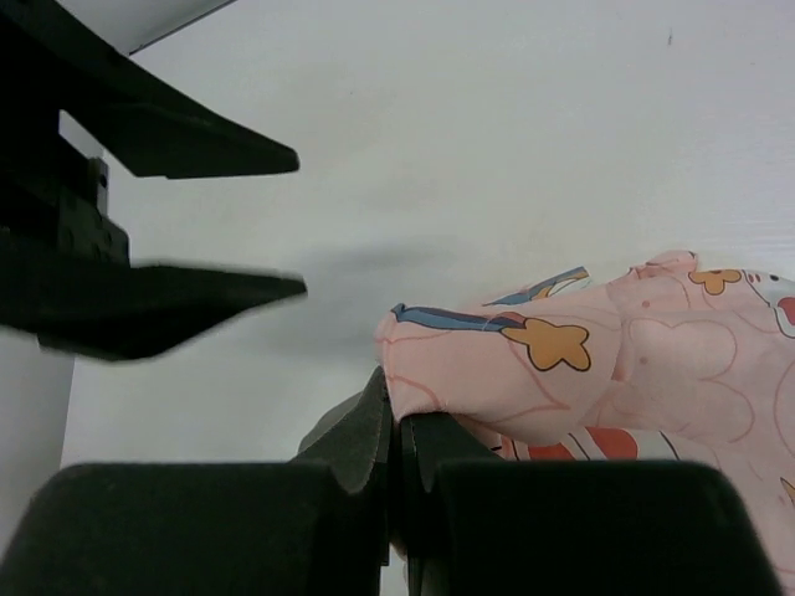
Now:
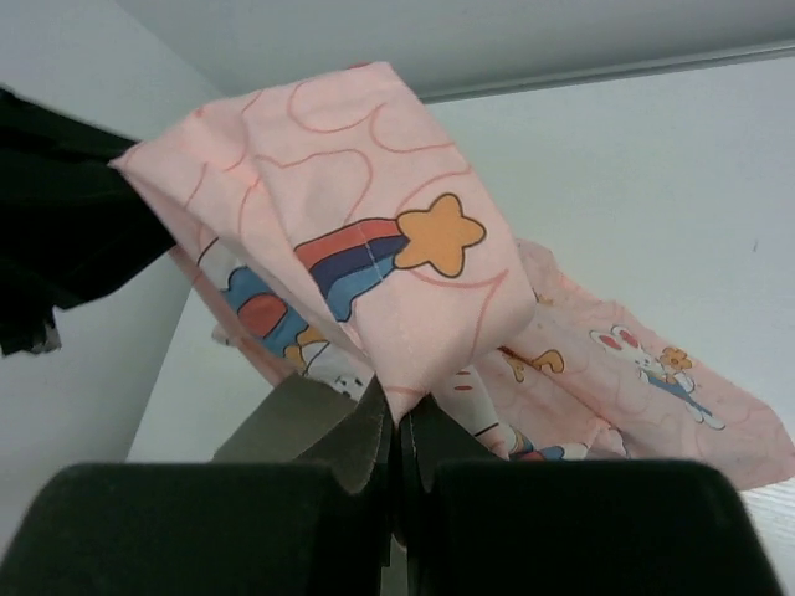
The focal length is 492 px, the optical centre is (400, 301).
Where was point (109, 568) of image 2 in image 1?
on the gripper
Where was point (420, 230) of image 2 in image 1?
moved
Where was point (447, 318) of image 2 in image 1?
moved
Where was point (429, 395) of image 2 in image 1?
on the gripper
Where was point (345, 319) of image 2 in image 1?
moved
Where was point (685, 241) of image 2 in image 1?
[580, 59]
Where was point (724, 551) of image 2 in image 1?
on the gripper
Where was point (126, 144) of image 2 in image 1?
moved
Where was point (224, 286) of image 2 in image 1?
moved
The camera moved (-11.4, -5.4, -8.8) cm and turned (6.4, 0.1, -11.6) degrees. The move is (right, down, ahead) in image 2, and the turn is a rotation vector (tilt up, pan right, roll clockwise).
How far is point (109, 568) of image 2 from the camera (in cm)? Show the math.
In image 1: it moves with the camera, so can't triangulate
Depth ~ 3.0 cm
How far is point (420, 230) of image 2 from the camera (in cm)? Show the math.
In image 1: it moved, so can't triangulate
Depth ~ 12.7 cm
